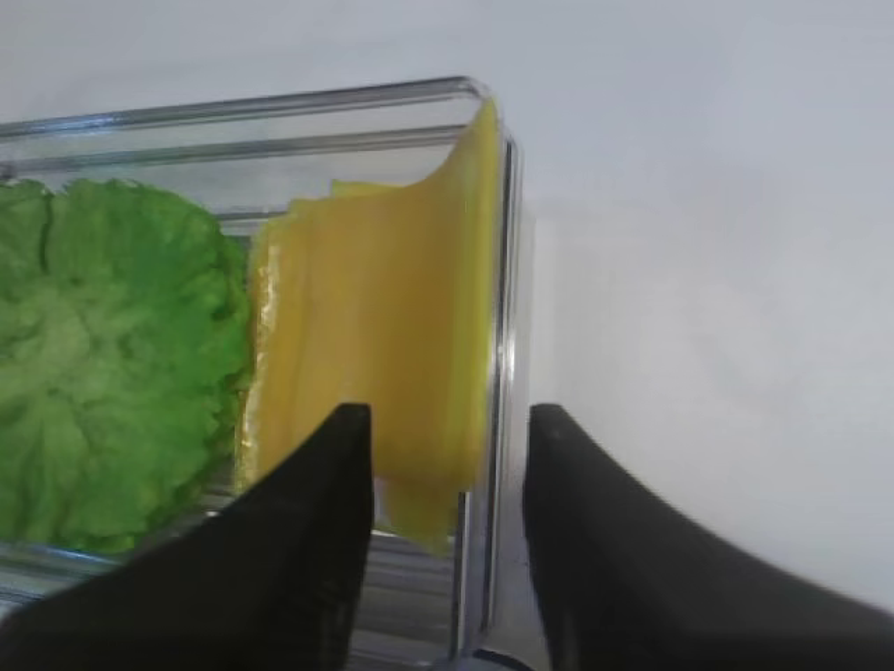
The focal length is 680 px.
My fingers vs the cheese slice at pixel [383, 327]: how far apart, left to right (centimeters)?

left: 1.8 cm

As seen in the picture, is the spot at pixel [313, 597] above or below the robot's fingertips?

below

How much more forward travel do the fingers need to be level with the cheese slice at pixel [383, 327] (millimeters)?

67 mm

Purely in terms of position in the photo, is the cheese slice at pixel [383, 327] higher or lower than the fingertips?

higher

